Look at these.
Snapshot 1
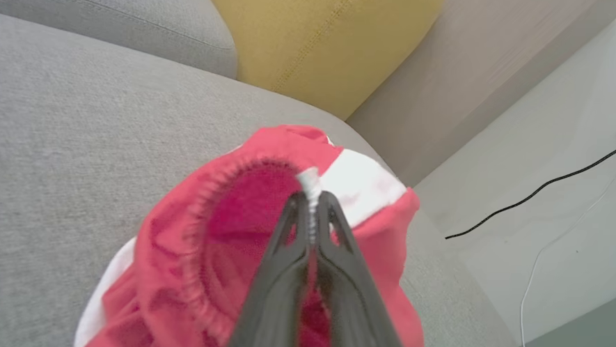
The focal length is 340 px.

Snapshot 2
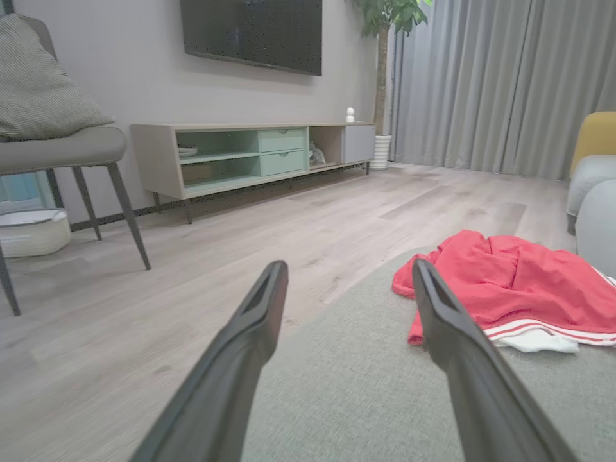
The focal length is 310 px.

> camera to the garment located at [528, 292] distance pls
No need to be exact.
30 cm
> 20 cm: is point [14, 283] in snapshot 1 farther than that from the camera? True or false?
false
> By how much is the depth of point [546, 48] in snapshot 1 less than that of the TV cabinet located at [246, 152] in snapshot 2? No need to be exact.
149 cm
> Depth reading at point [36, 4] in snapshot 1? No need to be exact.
34 cm
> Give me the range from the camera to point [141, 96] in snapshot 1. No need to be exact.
25 cm
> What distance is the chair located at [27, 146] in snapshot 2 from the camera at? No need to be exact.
101 cm
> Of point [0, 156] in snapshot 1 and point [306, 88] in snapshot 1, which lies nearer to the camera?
point [0, 156] in snapshot 1
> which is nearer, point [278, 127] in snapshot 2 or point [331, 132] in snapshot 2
point [278, 127] in snapshot 2
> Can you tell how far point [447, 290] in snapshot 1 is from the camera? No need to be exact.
39 cm
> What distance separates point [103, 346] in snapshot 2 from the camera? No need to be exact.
89 cm
